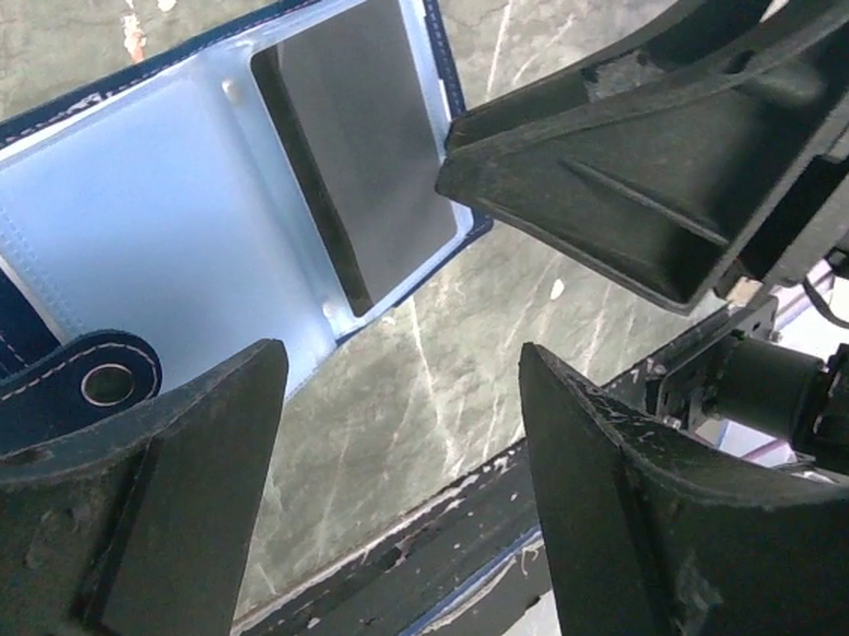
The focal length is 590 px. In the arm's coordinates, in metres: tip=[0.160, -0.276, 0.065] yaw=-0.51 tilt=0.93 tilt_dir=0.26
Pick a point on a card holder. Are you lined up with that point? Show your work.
Card holder: pixel (226, 199)
Where the gripper would land if lowered vertically: (314, 313)
Offset right in the picture ≈ -0.026 m
Offset up in the picture ≈ 0.038 m
Picture right, in the arm's axes = (cos(yaw), sin(yaw)) = (cos(-0.51), sin(-0.51)) = (0.873, -0.488)
Picture up, in the arm's axes = (-sin(yaw), cos(yaw)) = (0.488, 0.873)
Move = offset right × picture right + offset up × picture up = -0.026 × (0.873, -0.488) + 0.038 × (0.488, 0.873) = (-0.004, 0.046) m
Target = tip + move = (0.160, -0.276) + (-0.004, 0.046) = (0.156, -0.230) m
Length of the move = √((-0.004)² + 0.046²) = 0.046 m
Lined up (within 0.02 m)? 0.046 ≥ 0.02, so no
